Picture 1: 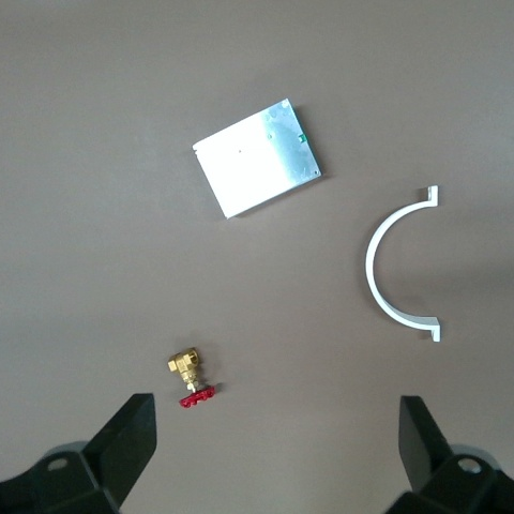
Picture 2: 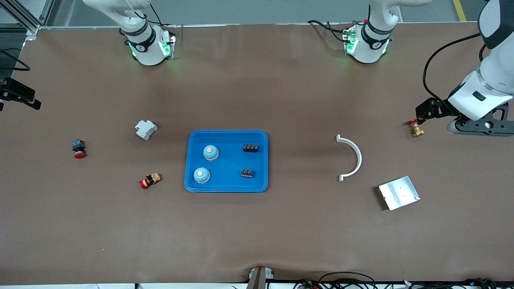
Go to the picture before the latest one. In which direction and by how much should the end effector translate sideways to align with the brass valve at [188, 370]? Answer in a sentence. Measured left/right from the fingertips, the brass valve at [188, 370] sits 14.9 centimetres left.
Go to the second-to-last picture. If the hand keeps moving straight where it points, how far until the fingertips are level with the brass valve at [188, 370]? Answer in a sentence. Looking down the gripper's axis, the fingertips are behind the brass valve at [188, 370] by 40.1 centimetres.
